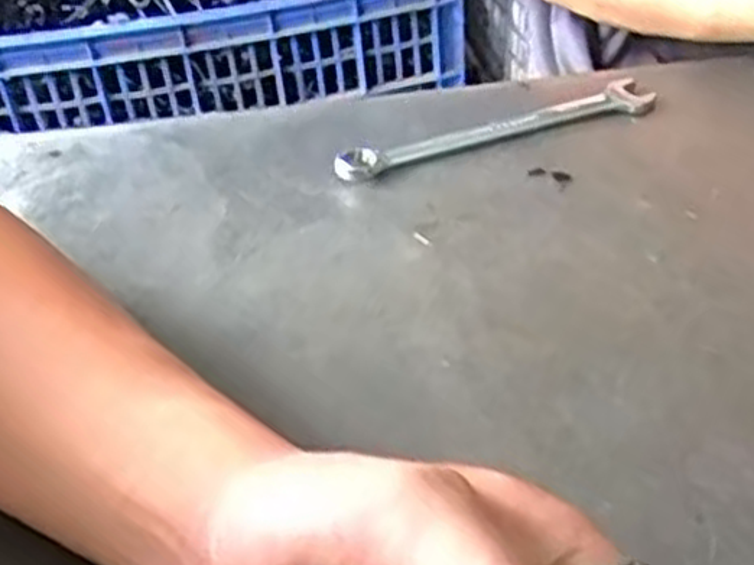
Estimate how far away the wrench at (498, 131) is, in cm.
48.9
